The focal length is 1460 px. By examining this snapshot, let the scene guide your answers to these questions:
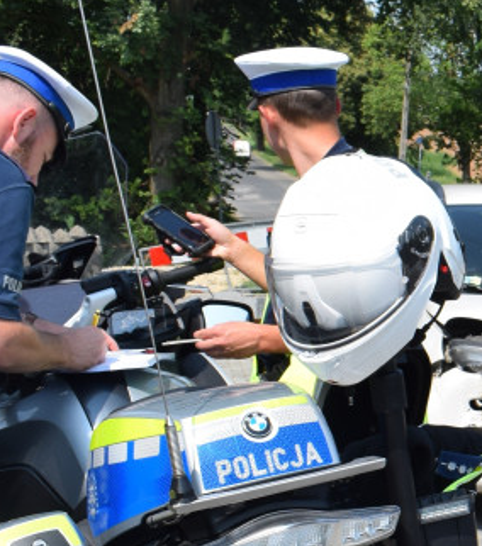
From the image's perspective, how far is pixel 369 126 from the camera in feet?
226

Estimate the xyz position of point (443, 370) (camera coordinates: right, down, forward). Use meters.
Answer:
(1.01, 0.49, 7.25)

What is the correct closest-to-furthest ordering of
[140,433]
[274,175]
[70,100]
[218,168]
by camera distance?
1. [140,433]
2. [70,100]
3. [218,168]
4. [274,175]

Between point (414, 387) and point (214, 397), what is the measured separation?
0.79 meters

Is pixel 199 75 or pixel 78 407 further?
pixel 199 75

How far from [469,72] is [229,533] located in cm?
3811

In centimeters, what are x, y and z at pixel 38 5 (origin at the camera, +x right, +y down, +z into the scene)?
(-384, -506, 2802)

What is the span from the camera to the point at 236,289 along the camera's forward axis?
4842 mm

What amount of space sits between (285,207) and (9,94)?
2.84 ft

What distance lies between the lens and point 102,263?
442 cm

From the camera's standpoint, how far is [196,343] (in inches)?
135

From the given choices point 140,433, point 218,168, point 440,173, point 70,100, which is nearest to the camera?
point 140,433

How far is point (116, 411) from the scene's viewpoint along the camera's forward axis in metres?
3.10

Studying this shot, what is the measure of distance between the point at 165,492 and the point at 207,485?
14cm

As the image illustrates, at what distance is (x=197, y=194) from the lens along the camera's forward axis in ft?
95.7

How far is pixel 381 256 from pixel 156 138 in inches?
1071

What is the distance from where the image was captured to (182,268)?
3.57 metres

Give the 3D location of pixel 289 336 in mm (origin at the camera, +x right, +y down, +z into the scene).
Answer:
(99, 130, 2987)

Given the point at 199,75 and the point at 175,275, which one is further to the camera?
the point at 199,75

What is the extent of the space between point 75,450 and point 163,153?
26700 millimetres

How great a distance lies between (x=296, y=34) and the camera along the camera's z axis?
3269 centimetres

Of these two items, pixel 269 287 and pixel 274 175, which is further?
pixel 274 175

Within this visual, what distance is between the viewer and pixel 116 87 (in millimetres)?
30284
